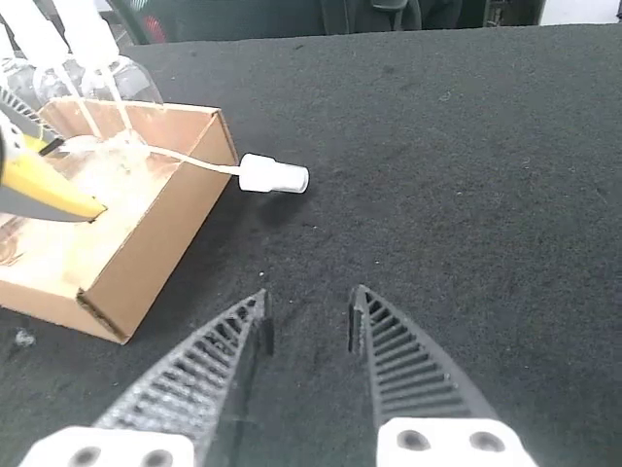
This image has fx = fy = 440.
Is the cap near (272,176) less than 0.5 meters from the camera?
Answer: yes
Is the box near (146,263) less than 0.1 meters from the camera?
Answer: no
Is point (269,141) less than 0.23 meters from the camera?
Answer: no
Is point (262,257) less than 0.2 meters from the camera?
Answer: no
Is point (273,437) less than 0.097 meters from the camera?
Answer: no
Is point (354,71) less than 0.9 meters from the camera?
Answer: yes
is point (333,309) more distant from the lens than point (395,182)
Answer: no
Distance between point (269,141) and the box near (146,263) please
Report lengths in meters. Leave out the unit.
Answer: 0.128
